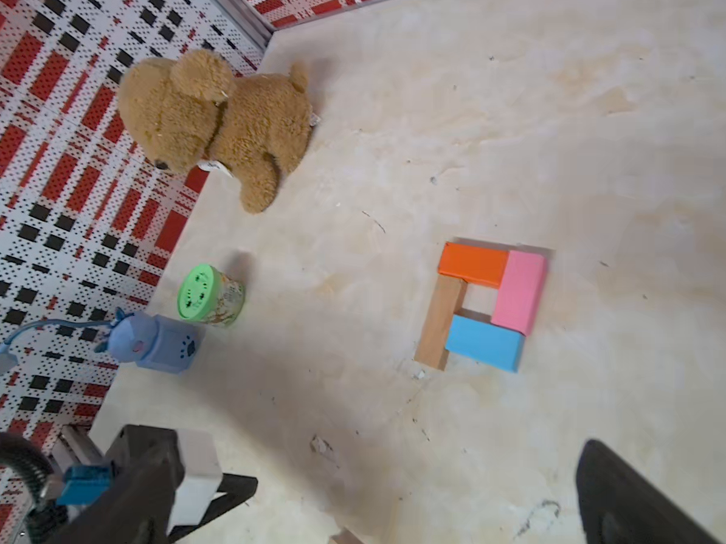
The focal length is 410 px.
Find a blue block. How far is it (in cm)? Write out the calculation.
Location: (486, 343)
Opposite edges: (449, 332), (520, 353)
Size in the image = √((520 − 449)² + (353 − 332)²) = 74 px
Actual size ≈ 5.7 cm
Depth = focal length × actual size ÷ size in the image = 410 × 5.7 ÷ 74 = 31.6 cm
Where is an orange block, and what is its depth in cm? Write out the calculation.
Location: (474, 264)
Opposite edges: (441, 256), (504, 270)
Size in the image = √((504 − 441)² + (270 − 256)²) = 65 px
Actual size ≈ 5.6 cm
Depth = focal length × actual size ÷ size in the image = 410 × 5.6 ÷ 65 = 35.3 cm
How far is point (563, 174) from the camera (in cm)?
35.8
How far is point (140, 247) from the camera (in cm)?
71.3
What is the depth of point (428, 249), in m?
0.404
